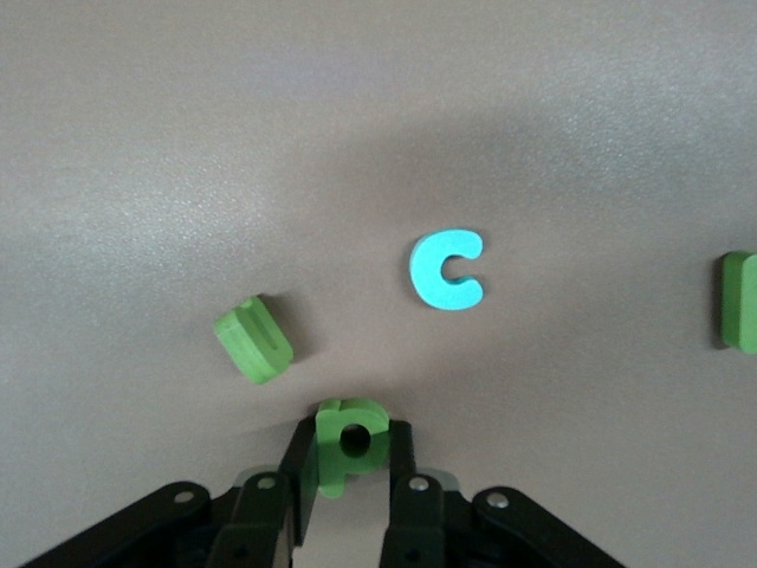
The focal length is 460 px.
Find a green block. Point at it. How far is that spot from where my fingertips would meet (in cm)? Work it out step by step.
Where the fingertips would meet: at (353, 462), depth ≈ 16.4 cm
Green block: at (248, 331), depth ≈ 13.1 cm
Ahead = object depth − fingertip depth = 13.1 − 16.4 = -3.3 cm
Right of the fingertips ≈ -2.8 cm
Down from the fingertips ≈ -5.0 cm
Distance = √(ahead² + right² + down²) = √((-3.3)² + (-2.8)² + (-5.0)²) = 6.6 cm
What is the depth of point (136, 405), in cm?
15.6
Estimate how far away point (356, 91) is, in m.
0.136
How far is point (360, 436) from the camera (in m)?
0.158
